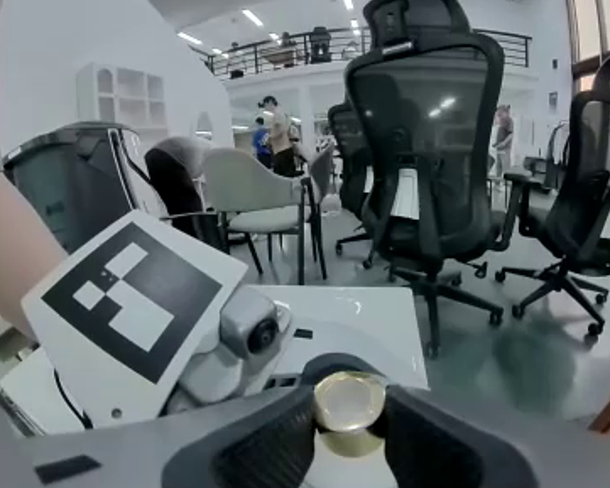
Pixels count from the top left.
How much distance separates the camera from the spot at pixel (315, 233)? (Unit: m) Return JSON.
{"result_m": 1.48}
Please compute the straight-line distance between the spot at pixel (321, 70) and the spot at pixel (293, 179). (Unit: m) Return JSON.
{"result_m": 6.08}
What's the depth of the spot at pixel (321, 70) in this frame? (Unit: m) Return JSON.
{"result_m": 5.72}
For this image, determine the depth of the spot at pixel (446, 294). (Unit: m) Return JSON.
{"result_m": 1.05}
Determine the distance from the spot at pixel (446, 294) to the spot at pixel (507, 328). (Unit: m) Return JSON.
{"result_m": 0.34}
Which is at less depth: the spot at pixel (507, 125) or the spot at pixel (255, 58)? Return JSON.
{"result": "spot at pixel (507, 125)"}
Give the depth of the spot at pixel (507, 328) relative to the camera. (Unit: m) Return JSON.
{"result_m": 0.91}
